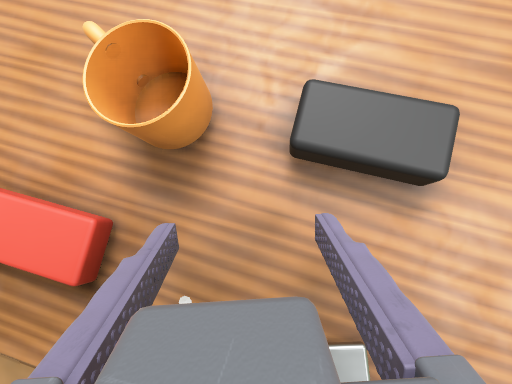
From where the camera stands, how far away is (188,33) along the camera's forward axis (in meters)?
0.239

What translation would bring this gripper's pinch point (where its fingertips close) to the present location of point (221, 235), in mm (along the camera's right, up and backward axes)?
(-20, -10, -47)

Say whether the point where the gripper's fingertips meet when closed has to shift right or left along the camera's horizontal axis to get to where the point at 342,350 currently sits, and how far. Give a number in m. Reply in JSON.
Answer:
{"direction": "right", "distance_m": 0.063}

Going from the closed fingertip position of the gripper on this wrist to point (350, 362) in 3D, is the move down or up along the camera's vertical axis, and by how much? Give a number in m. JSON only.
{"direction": "down", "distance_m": 0.090}

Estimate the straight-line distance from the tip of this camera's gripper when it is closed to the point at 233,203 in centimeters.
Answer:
5.3

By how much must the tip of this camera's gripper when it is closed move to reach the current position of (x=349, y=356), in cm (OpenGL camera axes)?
(6.8, -8.6, -2.0)

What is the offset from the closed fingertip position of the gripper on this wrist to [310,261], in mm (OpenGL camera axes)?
(45, -27, -38)

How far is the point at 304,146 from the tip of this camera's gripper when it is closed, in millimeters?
66

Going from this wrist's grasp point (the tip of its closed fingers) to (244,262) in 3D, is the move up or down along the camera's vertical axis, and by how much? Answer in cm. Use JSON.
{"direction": "down", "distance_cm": 2.9}

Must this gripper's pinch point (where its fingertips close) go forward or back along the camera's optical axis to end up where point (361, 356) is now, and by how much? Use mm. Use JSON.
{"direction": "forward", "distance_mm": 19}

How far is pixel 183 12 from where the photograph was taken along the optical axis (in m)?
0.242

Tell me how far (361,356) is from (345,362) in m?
0.011

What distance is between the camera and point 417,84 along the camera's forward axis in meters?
0.212

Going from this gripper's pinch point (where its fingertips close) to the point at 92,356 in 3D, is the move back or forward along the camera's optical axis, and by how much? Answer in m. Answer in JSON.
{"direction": "back", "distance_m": 0.089}

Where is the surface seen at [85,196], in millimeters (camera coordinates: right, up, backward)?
(-140, -4, -231)

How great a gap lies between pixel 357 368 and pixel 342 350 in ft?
0.046

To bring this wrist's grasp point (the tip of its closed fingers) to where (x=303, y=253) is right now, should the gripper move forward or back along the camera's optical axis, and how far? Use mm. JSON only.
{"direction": "forward", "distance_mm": 39}

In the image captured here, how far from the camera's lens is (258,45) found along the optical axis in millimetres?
230

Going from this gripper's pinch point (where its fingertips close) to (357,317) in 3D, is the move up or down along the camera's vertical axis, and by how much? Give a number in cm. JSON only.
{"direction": "down", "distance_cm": 2.1}
